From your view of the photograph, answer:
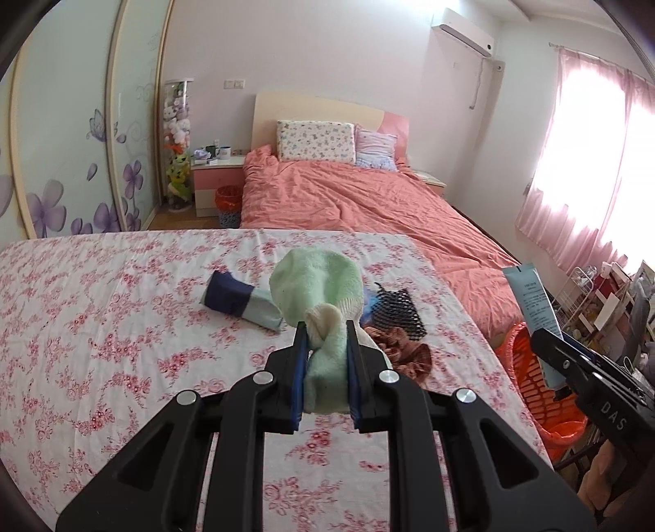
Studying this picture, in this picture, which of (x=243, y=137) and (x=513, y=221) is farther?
(x=513, y=221)

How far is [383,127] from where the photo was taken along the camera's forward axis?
2.11m

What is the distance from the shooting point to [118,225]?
1.22 meters

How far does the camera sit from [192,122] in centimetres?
169.5

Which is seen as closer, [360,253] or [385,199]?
[360,253]

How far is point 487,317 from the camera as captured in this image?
76.2cm

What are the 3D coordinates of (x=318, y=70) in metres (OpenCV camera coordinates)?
(-0.064, -1.731, 1.725)

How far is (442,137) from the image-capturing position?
2.42 m

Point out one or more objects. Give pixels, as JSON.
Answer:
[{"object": "sock", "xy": [323, 303]}]

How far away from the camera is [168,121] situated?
147.1 cm

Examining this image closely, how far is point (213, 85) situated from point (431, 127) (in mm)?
2249

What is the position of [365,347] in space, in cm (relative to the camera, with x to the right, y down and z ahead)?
(1.6, 3.2, 9.6)

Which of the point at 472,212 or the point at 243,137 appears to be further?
the point at 472,212

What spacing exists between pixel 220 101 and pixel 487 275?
2282 millimetres

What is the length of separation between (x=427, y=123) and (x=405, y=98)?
16.16 inches

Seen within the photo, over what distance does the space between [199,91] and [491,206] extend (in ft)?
10.65

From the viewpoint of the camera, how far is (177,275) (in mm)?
341

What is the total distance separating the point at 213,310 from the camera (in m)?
0.30
